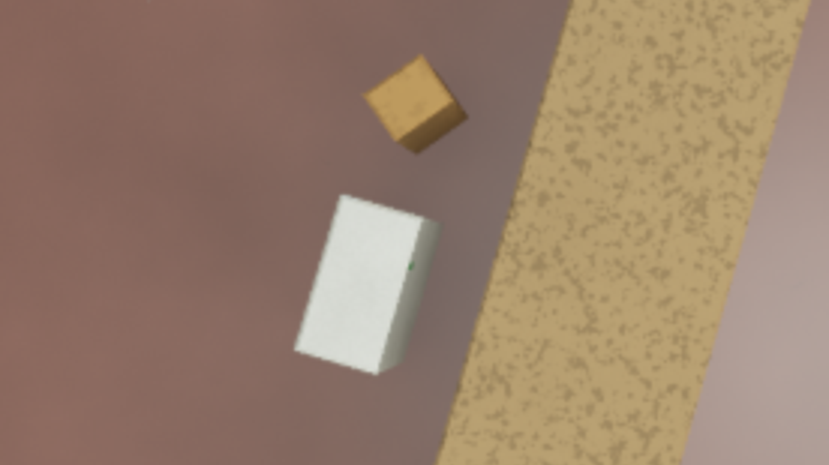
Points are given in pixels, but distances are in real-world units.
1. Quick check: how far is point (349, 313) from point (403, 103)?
around 1.7 inches
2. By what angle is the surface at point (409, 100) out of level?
around 1 deg
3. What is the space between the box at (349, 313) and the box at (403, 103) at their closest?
around 0.5 inches
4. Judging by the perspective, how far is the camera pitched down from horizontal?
around 85 deg
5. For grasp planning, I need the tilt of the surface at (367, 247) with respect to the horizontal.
around 0 deg
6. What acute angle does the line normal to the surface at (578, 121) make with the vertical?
around 0 deg
